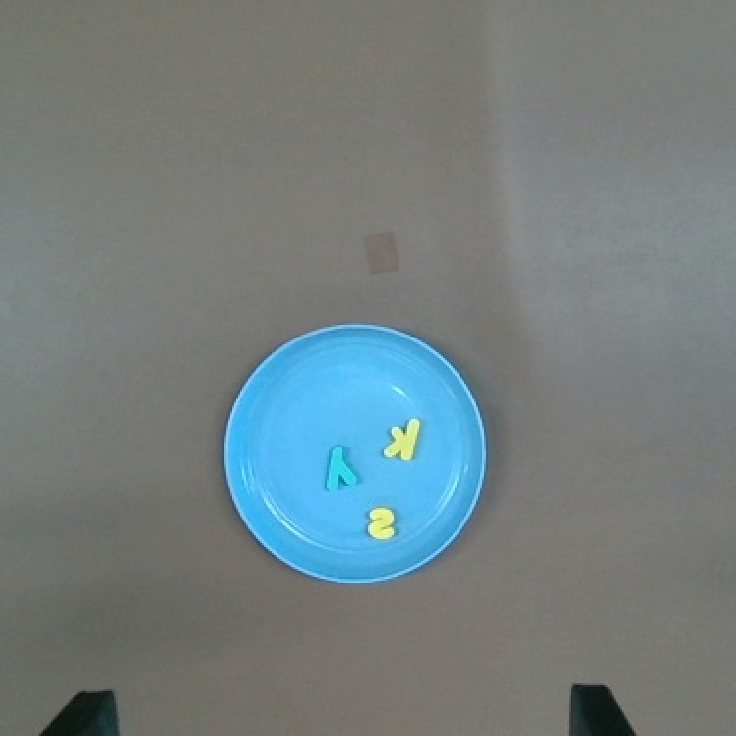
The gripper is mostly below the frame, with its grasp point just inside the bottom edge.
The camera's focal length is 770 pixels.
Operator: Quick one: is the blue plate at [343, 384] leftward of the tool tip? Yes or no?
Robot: yes
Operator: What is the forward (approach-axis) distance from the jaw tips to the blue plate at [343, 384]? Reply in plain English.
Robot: Roughly 17.2 inches.
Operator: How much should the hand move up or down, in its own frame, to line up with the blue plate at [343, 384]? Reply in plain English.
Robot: Move 1.8 inches up.
